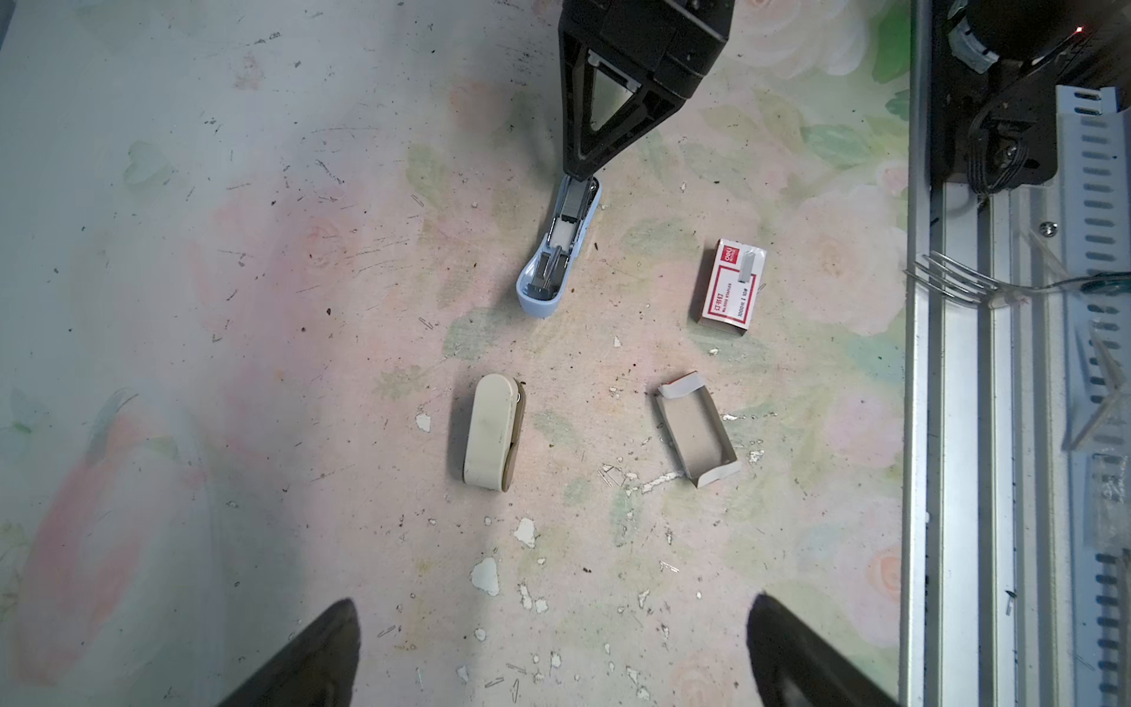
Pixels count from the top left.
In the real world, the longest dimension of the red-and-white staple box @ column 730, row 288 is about 51 mm.
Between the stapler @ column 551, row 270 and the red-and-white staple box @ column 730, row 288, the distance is 115 mm.
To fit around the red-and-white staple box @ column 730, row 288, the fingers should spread 30 mm.
